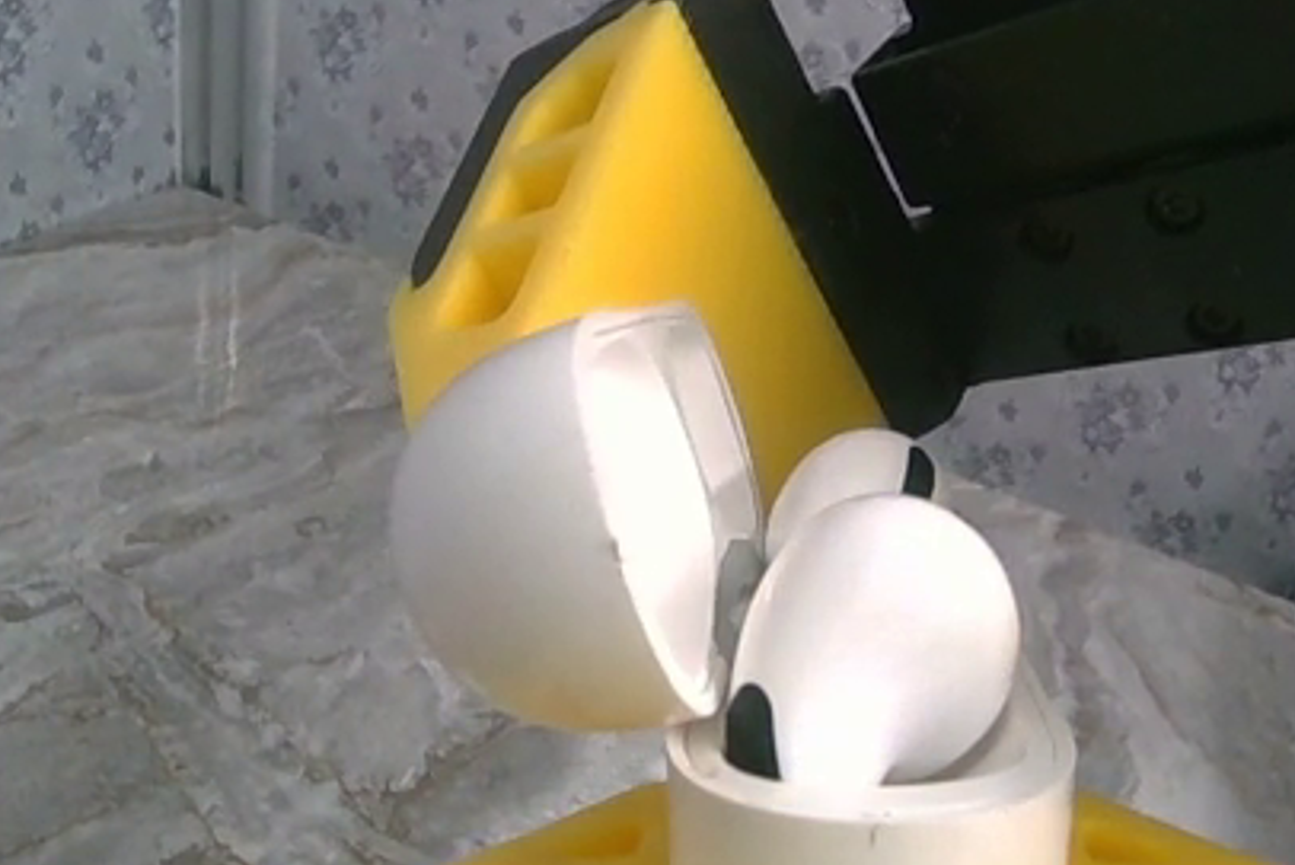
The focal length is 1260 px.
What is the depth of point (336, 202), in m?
0.827
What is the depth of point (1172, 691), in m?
0.580
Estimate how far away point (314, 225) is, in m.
0.839
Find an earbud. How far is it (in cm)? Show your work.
Pixel: (875, 659)
Edge pixels: (745, 623), (1016, 665)
Span in the image = √((1016 - 745)² + (665 - 623)²) = 274 px
Physical span ≈ 1.6 cm
Depth = focal length · physical span / span in the image = 1260 · 1.6 / 274 = 7.4 cm
